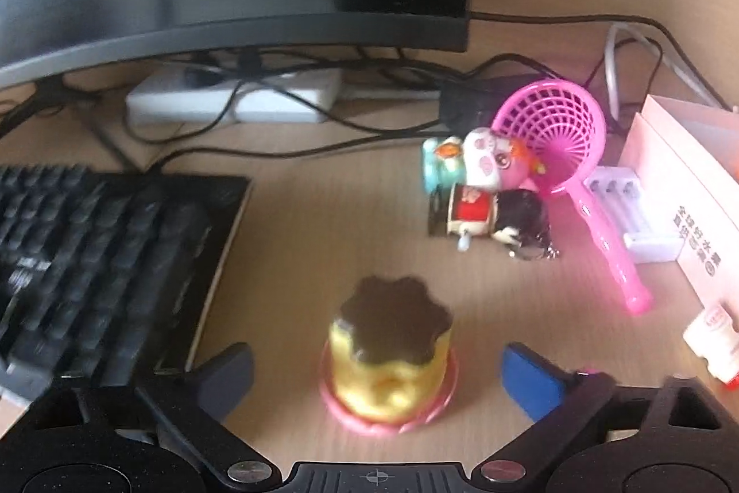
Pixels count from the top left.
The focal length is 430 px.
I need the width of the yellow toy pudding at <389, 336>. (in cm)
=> My estimate is 4.0cm.
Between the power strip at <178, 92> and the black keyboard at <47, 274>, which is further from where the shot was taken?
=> My answer is the power strip.
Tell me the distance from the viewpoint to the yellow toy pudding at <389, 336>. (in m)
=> 0.134m or so.
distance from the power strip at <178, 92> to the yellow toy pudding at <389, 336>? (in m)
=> That's roughly 0.284m.
